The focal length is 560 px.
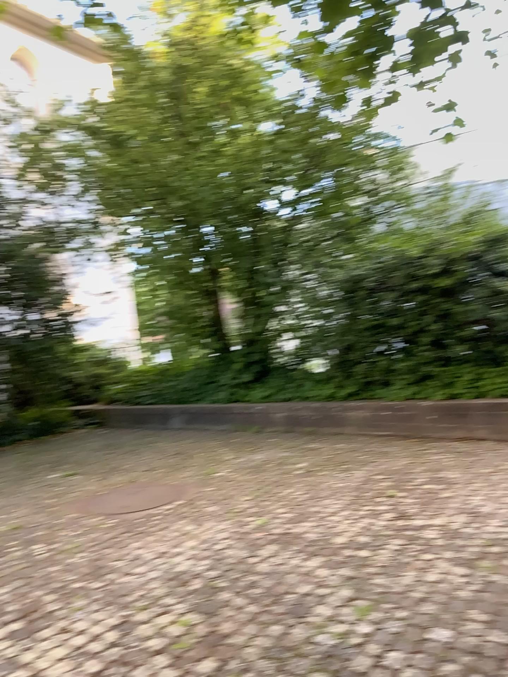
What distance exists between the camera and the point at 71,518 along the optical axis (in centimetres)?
406

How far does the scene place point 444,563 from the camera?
2836 mm

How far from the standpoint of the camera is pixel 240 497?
421 centimetres

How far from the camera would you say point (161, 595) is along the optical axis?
109 inches

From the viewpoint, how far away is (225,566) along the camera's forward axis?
304cm

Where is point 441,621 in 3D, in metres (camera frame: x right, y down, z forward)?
(0.78, 1.19, 2.32)

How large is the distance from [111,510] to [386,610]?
2.36m

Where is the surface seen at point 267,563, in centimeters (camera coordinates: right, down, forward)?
(8, 124, 302)

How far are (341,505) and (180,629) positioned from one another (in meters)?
1.66

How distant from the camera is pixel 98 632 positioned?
2480 millimetres

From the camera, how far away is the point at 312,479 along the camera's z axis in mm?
4523

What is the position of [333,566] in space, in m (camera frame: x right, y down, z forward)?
(0.42, 1.21, 2.91)

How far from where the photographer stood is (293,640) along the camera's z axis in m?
2.29

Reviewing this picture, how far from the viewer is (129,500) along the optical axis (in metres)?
4.39
